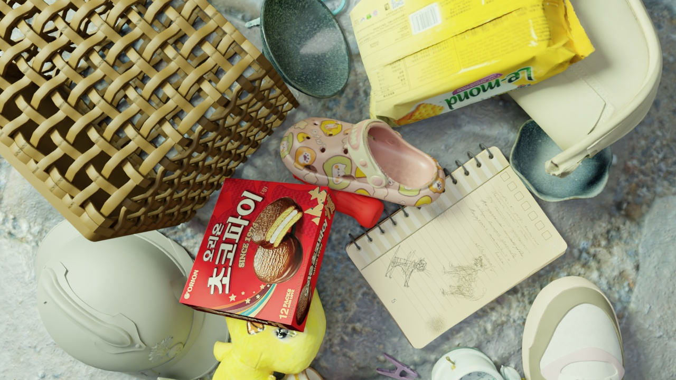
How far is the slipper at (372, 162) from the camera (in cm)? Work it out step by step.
Edges: (281, 139), (444, 176)
True size across the line of sight ≈ 19.1 cm
Size in pixels = √((444 − 281)² + (176 − 139)²) = 167 px
Focal length ≈ 480 px
Distance = focal length × true size ÷ size in pixels = 480 × 19.1 ÷ 167 = 54.9 cm
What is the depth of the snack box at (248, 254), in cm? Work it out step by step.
Edges: (276, 182), (241, 319)
True size across the line of sight ≈ 15.7 cm
Size in pixels = √((276 − 241)² + (319 − 182)²) = 141 px
Distance = focal length × true size ÷ size in pixels = 480 × 15.7 ÷ 141 = 53.4 cm
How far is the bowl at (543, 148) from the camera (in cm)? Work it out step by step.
Edges: (511, 150), (606, 183)
True size across the line of sight ≈ 11.7 cm
Size in pixels = √((606 − 511)² + (183 − 150)²) = 101 px
Distance = focal length × true size ÷ size in pixels = 480 × 11.7 ÷ 101 = 55.6 cm
